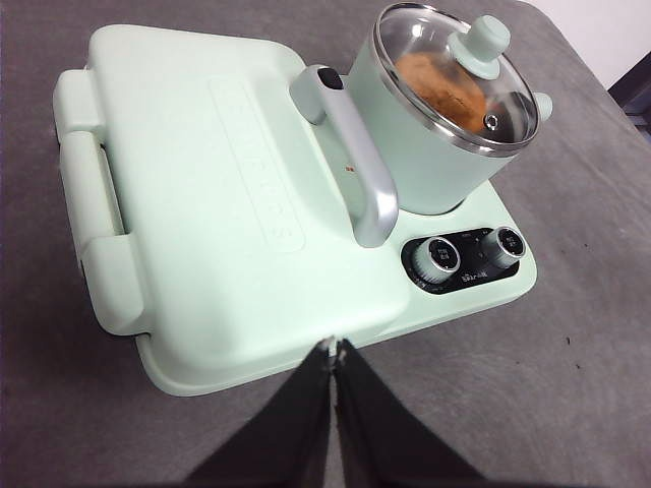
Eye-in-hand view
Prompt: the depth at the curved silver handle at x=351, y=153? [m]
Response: 0.300 meters.

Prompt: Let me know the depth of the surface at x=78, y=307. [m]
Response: The camera is 0.300 meters from the surface at x=78, y=307.

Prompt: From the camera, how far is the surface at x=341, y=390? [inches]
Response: Estimated at 4.0 inches.

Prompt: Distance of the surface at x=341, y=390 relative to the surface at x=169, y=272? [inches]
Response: About 6.6 inches.

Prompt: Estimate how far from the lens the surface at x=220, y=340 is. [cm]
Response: I'd estimate 23.6 centimeters.

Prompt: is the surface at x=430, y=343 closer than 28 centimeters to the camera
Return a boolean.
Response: False

